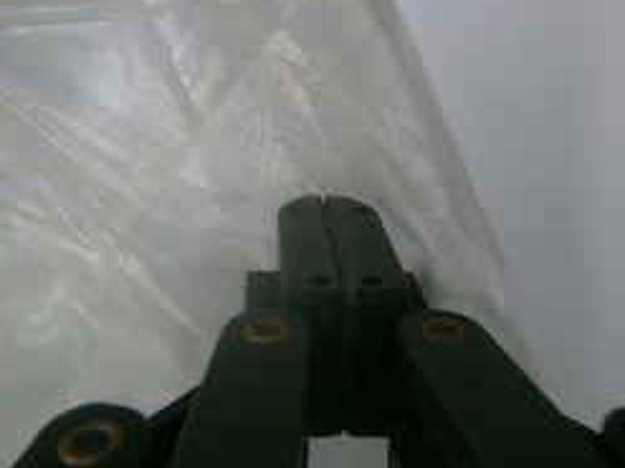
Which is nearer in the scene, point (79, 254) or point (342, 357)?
point (342, 357)

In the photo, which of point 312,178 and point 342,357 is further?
point 312,178

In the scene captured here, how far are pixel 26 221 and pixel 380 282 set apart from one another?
7.9cm

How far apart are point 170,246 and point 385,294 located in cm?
5.6

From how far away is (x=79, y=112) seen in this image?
119 mm

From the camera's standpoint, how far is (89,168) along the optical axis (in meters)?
0.116

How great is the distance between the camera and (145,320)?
4.50 inches

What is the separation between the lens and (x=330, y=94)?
0.124 meters

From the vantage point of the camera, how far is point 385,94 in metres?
0.126

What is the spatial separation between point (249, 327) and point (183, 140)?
2.41 inches

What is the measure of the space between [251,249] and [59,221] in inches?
1.65

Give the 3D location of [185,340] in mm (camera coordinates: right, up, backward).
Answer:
(-26, -22, -113)

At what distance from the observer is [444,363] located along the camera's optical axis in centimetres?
6.8

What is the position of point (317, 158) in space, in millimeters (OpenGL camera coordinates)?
(1, 17, -121)

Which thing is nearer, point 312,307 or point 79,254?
point 312,307

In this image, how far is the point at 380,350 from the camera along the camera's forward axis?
0.264ft

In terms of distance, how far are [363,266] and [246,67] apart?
0.062 meters

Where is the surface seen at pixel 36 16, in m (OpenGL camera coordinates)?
(-0.071, 0.056, -0.134)

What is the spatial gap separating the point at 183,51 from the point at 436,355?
89 mm

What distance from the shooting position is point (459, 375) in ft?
0.216

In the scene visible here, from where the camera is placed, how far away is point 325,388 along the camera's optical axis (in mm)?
80
